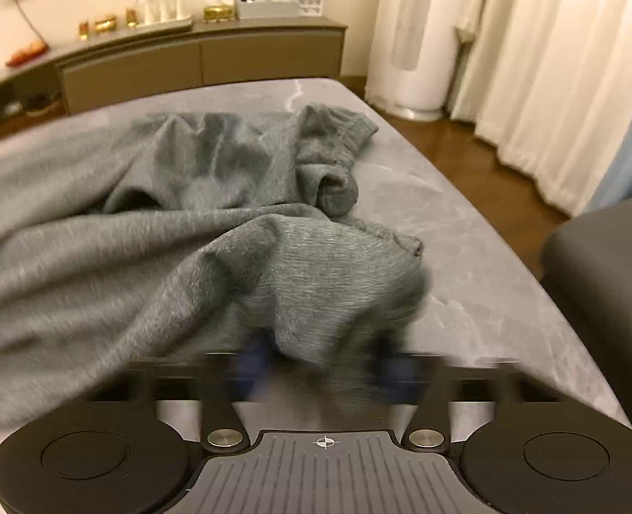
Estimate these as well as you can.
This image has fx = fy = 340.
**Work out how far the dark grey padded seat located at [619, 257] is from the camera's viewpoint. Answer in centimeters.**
The dark grey padded seat located at [619, 257] sits about 39.3 centimeters away.

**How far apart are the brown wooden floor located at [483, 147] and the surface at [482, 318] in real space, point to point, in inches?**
Close to 58.1 inches.

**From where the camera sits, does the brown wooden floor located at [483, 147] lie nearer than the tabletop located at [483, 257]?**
No

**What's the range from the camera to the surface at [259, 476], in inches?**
I'd estimate 2.0 inches.

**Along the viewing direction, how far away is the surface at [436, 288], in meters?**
The depth is 0.218 meters.

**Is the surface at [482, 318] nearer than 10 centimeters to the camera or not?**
No

